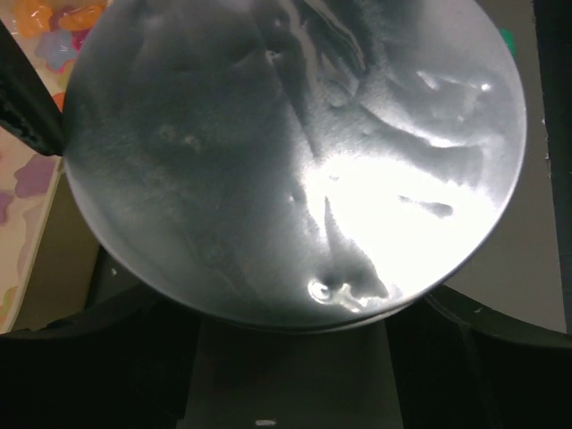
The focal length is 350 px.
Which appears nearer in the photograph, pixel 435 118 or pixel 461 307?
pixel 435 118

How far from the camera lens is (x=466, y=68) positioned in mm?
64

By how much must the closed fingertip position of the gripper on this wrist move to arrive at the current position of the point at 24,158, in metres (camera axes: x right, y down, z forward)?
(-0.125, -0.045, 0.011)

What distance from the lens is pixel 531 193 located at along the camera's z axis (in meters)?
0.16

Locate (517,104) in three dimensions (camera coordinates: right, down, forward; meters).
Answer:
(0.041, -0.020, 0.062)

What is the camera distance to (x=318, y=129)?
6.2 centimetres

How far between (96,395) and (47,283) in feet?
0.36

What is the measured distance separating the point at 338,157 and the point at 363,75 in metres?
0.02

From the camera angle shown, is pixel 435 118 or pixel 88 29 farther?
pixel 88 29

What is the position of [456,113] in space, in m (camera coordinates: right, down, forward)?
(0.029, -0.018, 0.062)

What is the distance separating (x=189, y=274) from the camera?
5.8cm

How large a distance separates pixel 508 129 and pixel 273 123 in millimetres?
42

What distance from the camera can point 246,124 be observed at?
2.45 inches

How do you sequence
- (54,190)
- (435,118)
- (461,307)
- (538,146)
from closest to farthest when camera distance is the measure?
(435,118), (461,307), (54,190), (538,146)

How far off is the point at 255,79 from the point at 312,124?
0.045 ft

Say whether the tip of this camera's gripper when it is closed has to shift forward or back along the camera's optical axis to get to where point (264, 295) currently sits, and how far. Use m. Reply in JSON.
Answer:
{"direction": "back", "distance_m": 0.092}

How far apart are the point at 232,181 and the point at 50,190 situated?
93 mm

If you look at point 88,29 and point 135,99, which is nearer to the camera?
point 135,99

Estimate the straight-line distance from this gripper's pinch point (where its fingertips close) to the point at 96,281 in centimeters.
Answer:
8.6

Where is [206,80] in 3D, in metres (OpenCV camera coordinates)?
(-0.016, -0.025, 0.064)

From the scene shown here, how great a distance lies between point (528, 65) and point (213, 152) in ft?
0.64

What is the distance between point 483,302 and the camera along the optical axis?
14.5 centimetres

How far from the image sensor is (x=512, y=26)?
18.9cm

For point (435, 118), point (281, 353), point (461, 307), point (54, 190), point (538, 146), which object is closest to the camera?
point (435, 118)

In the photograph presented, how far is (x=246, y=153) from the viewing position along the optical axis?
61 mm

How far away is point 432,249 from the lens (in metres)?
0.06

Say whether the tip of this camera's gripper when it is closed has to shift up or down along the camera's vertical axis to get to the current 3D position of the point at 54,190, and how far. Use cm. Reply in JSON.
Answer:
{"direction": "up", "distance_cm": 2.7}
